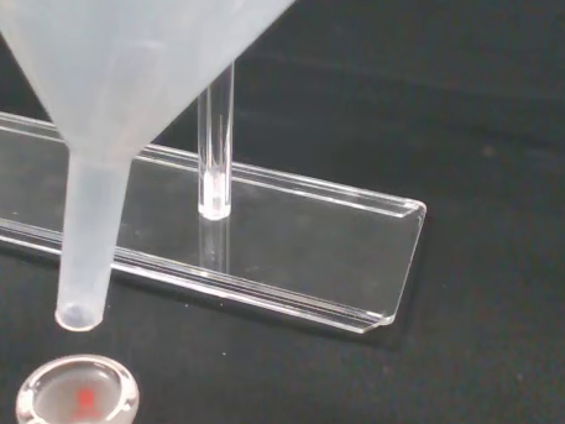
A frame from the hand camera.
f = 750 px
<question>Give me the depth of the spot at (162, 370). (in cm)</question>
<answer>The distance from the camera to the spot at (162, 370) is 29.8 cm.</answer>
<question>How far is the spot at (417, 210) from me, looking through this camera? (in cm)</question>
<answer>The distance from the camera to the spot at (417, 210) is 39.2 cm.</answer>
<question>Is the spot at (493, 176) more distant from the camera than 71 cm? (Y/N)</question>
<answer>N</answer>
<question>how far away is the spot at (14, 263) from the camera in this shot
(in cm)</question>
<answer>The distance from the camera to the spot at (14, 263) is 34.6 cm.</answer>
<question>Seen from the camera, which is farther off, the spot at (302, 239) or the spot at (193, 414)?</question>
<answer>For the spot at (302, 239) versus the spot at (193, 414), the deeper object is the spot at (302, 239).</answer>
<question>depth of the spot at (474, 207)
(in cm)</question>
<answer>The distance from the camera to the spot at (474, 207) is 40.8 cm.</answer>
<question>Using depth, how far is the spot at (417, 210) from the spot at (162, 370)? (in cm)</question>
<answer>The distance separating the spot at (417, 210) and the spot at (162, 370) is roughly 16.3 cm.</answer>
